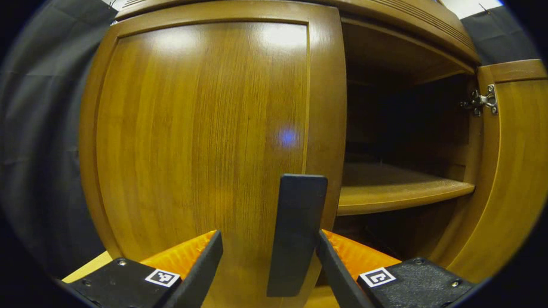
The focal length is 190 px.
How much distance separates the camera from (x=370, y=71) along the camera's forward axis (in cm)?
32.1

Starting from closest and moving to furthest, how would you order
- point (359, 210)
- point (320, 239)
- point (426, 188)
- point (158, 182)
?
point (320, 239), point (158, 182), point (359, 210), point (426, 188)

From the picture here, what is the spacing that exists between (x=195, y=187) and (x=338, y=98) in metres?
0.146

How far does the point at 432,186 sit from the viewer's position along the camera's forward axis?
211mm

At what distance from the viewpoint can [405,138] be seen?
385mm

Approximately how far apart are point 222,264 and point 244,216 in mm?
79

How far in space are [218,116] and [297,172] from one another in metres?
0.082

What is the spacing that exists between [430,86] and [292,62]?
34.2 centimetres

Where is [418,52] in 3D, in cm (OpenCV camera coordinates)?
(19.6, -14.8, 16.4)

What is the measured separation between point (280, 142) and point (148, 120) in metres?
0.118

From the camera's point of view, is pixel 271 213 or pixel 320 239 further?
pixel 271 213

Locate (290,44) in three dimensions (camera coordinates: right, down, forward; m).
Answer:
(0.014, -0.105, 0.138)

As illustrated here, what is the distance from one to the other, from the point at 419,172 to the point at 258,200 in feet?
1.203

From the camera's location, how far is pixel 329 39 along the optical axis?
0.445 ft

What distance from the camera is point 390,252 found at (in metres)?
0.384

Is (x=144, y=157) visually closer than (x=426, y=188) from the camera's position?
Yes

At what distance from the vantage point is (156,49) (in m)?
0.128

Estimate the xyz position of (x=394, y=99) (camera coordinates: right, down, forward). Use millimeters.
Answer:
(321, -155, 414)

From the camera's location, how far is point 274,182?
155mm

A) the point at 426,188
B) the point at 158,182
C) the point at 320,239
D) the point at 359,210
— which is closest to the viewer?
the point at 320,239

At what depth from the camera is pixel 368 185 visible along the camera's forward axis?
0.795 feet

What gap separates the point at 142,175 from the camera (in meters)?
0.146

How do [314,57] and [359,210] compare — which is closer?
[314,57]
